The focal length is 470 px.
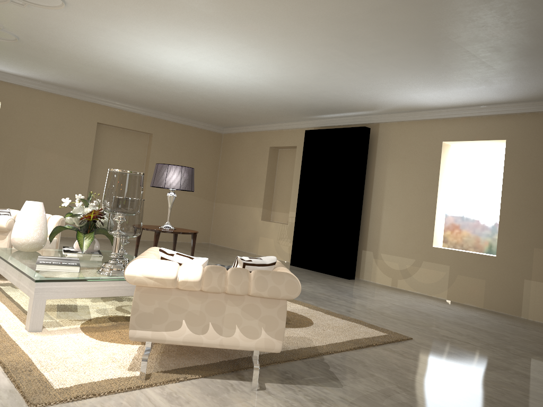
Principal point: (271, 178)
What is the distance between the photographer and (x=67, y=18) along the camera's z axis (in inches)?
170

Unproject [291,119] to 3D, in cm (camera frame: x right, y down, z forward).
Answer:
(33, -99, 787)

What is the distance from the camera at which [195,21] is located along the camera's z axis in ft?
13.2

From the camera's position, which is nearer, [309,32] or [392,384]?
[392,384]

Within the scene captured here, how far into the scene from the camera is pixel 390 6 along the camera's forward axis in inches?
130

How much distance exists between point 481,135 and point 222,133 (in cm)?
532

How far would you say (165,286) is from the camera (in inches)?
87.8

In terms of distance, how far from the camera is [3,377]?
2035mm

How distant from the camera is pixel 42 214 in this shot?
364cm

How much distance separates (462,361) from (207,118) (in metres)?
6.61

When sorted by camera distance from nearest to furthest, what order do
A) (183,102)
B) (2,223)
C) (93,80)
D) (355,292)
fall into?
(2,223) → (355,292) → (93,80) → (183,102)

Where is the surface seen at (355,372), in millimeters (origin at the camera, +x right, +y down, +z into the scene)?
(468, 1091, 2634)

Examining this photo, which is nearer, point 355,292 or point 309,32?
point 309,32

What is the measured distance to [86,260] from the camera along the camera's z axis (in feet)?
14.7

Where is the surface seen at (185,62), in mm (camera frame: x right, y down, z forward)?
(-967, -1303, 5268)

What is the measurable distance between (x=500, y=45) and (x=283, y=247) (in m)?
4.93

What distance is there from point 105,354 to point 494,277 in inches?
174

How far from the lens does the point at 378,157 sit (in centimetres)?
667

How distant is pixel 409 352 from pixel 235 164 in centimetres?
637

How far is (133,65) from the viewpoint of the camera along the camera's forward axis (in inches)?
224

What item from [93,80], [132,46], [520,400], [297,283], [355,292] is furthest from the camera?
[93,80]

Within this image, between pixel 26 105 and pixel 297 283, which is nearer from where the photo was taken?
pixel 297 283

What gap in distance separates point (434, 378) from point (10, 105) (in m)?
6.86
